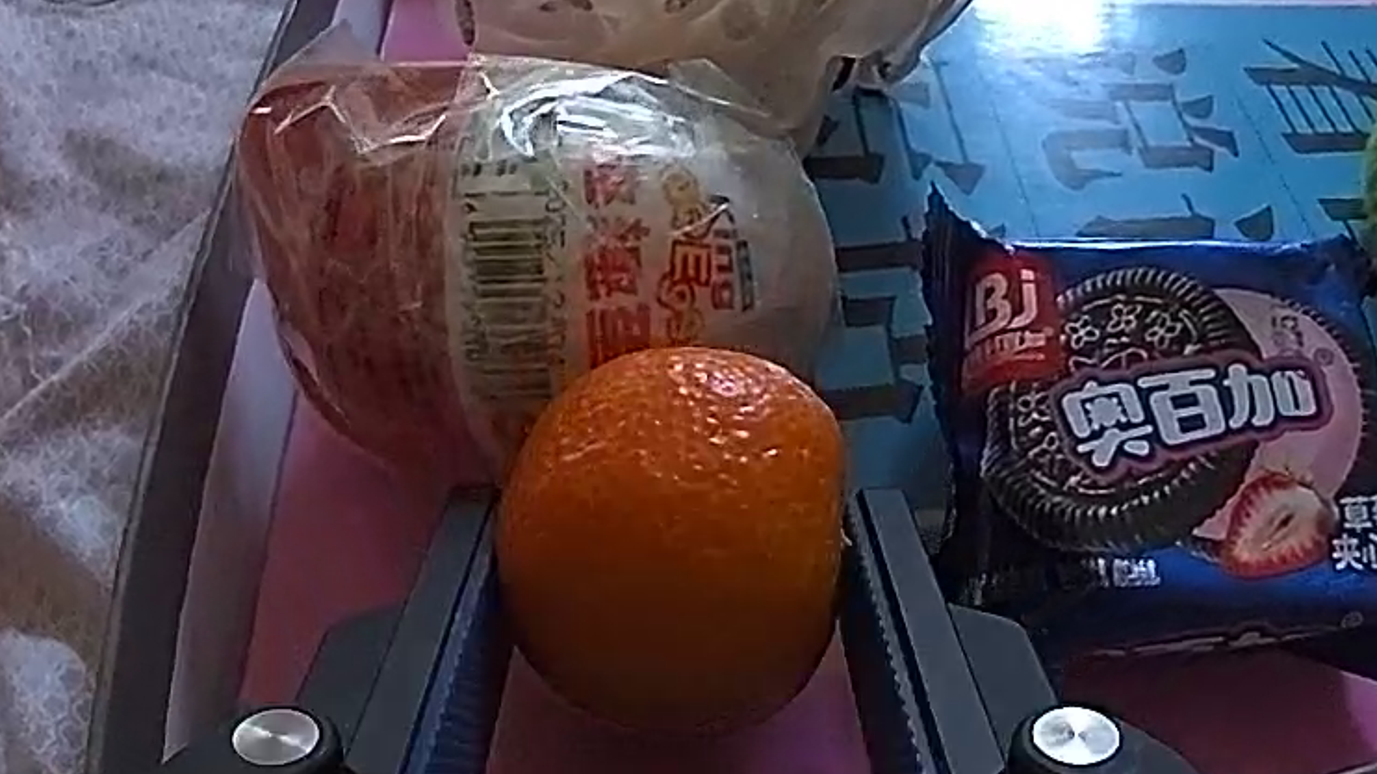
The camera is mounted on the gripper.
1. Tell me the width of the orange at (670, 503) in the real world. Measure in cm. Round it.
~3 cm
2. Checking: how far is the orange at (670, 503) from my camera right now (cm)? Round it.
~10 cm
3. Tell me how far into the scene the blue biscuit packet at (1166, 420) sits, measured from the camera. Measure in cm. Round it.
~13 cm
